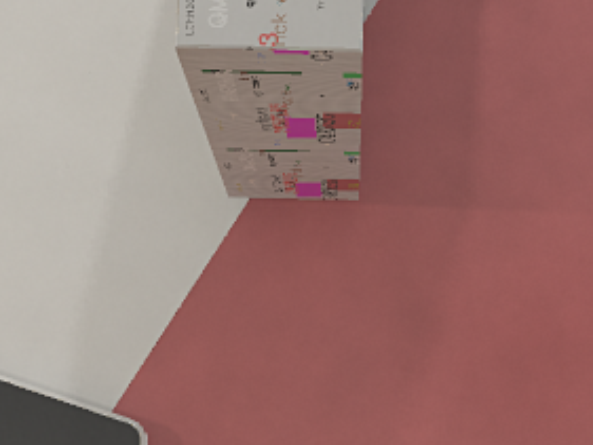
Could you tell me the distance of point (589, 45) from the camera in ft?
1.938

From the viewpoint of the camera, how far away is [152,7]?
1.976 ft

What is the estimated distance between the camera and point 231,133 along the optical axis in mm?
488

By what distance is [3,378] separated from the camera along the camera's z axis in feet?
1.833

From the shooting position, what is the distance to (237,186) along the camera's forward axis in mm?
562
